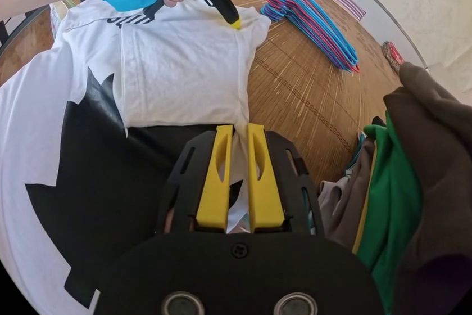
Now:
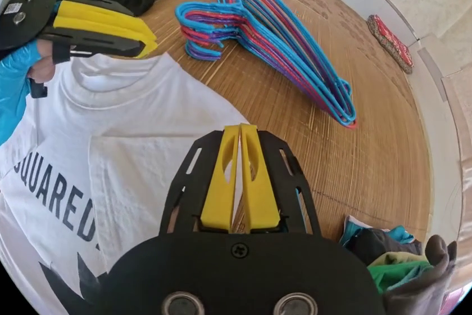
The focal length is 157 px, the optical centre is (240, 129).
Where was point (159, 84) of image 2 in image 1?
[249, 16]
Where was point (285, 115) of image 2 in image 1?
[315, 58]
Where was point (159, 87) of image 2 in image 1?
[249, 17]
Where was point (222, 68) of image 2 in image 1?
[280, 25]
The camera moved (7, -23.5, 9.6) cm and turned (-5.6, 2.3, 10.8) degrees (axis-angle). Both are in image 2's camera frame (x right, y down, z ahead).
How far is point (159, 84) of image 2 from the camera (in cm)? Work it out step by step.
In image 1: (249, 16)
Lens distortion: too large to triangulate
Depth ≈ 19.9 cm
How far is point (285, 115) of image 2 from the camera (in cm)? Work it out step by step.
In image 1: (315, 58)
Lens distortion: too large to triangulate
Depth ≈ 26.0 cm
